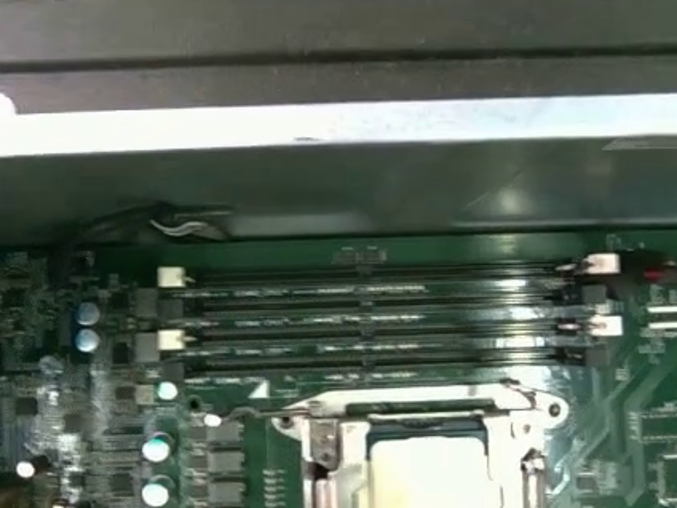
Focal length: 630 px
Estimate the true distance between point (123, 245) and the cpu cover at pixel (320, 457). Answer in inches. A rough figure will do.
4 in
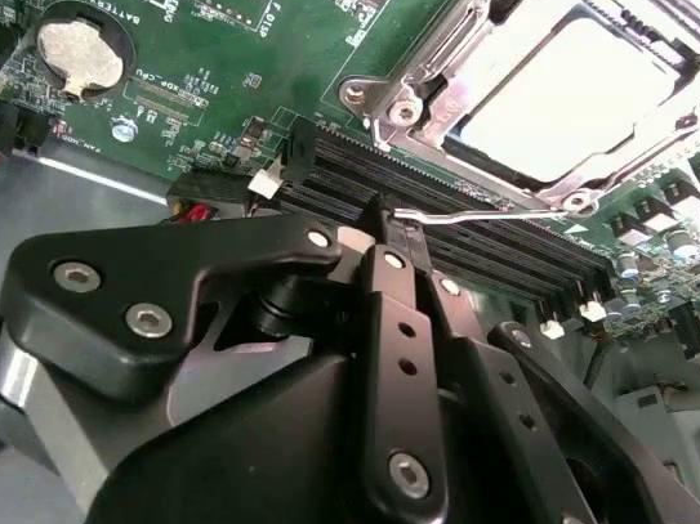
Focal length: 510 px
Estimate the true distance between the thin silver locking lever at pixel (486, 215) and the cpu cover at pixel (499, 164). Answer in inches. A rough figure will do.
1 in
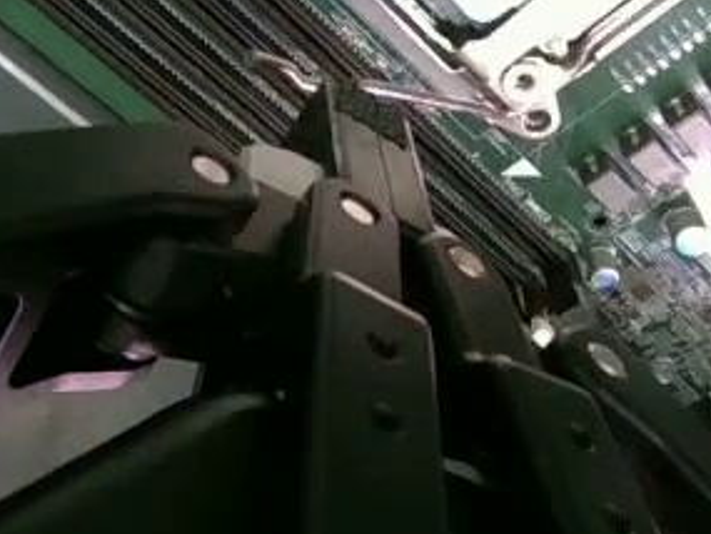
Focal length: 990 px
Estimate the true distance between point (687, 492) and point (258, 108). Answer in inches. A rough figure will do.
5 in
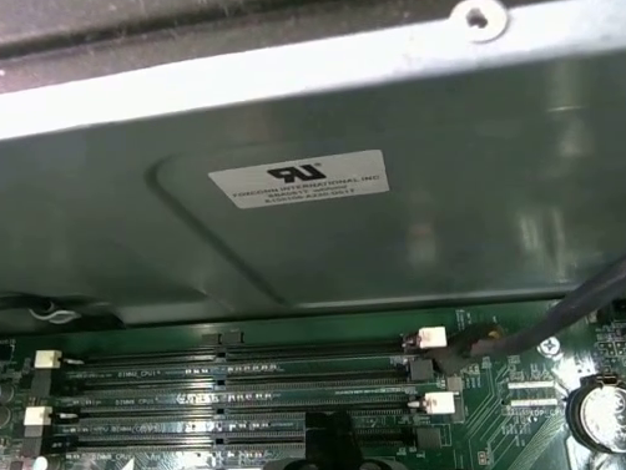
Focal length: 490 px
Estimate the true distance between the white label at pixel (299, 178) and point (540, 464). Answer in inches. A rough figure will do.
5 in
